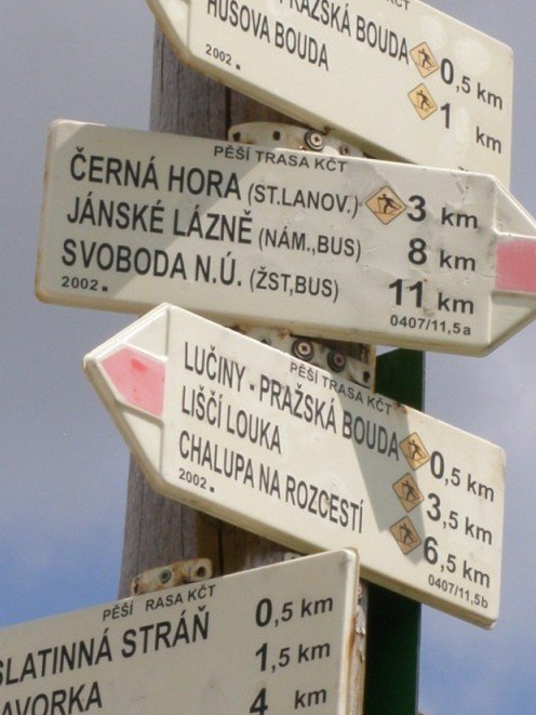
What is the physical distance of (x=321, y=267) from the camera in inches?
162

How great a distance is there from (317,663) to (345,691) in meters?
0.06

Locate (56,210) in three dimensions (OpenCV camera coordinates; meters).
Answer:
(-0.36, -0.25, 4.03)

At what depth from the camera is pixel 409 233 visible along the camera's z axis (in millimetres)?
4199

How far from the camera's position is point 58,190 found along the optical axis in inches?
159

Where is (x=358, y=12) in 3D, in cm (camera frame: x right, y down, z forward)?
(16, -63, 436)

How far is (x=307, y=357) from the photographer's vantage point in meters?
4.13

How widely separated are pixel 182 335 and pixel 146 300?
0.50ft

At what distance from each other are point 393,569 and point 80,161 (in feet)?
2.86

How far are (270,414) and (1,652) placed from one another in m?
0.60

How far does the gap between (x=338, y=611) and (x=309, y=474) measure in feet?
1.21

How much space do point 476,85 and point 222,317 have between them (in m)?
0.82

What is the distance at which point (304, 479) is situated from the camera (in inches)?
155

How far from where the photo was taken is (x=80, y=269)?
401cm

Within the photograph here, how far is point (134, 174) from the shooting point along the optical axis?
4071 millimetres

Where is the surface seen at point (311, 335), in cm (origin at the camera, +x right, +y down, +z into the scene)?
(7, -4, 411)

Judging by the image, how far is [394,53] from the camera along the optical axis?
4.42 metres

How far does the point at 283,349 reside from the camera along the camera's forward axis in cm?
408
